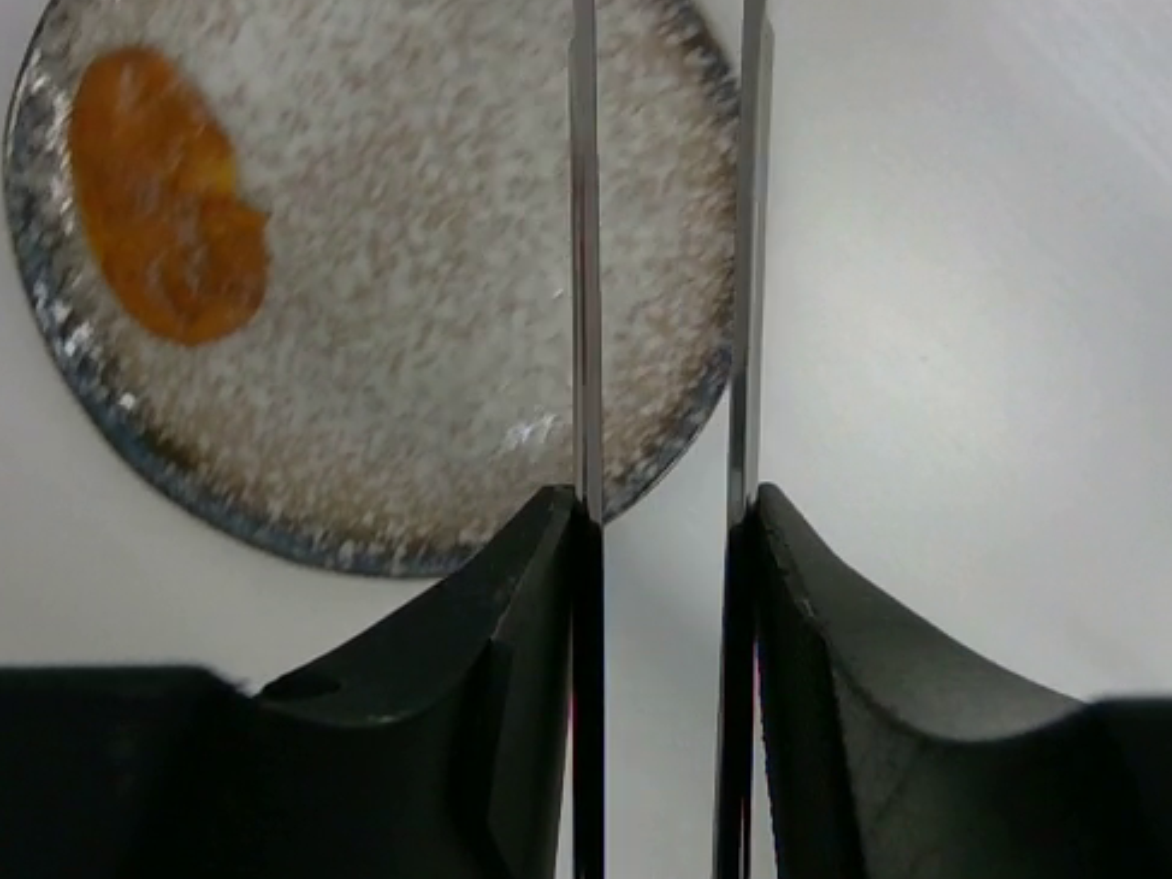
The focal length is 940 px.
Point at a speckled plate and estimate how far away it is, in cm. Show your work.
Pixel: (400, 410)
Opposite edges: (5, 192), (566, 194)
Size in the image = √((566 − 5)² + (194 − 192)²) = 561 px
Physical size ≈ 20.7 cm
Distance = focal length × physical size ÷ size in the image = 940 × 20.7 ÷ 561 = 34.7 cm
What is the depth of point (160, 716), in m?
0.03
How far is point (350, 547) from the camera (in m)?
0.37
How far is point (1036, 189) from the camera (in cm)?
33.8
